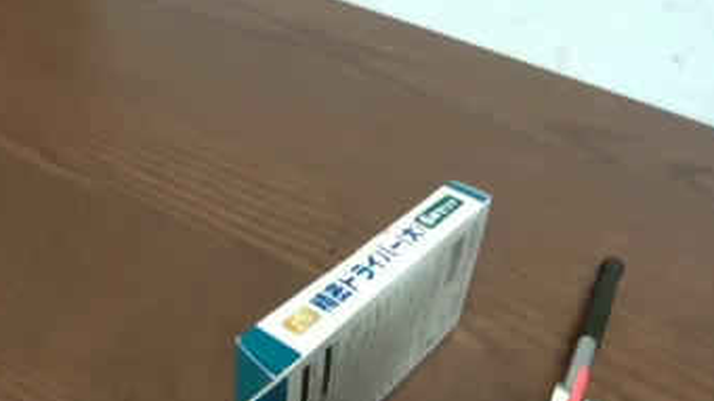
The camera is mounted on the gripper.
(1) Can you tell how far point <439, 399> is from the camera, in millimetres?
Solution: 298 millimetres from the camera.
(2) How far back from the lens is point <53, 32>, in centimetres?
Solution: The camera is 51 centimetres from point <53, 32>.
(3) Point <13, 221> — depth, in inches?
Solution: Looks like 14 inches.
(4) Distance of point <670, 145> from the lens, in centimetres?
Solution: The camera is 53 centimetres from point <670, 145>.
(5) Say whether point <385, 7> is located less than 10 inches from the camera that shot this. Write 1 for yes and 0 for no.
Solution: 0
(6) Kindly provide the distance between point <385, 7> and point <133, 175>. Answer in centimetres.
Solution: approx 33 centimetres
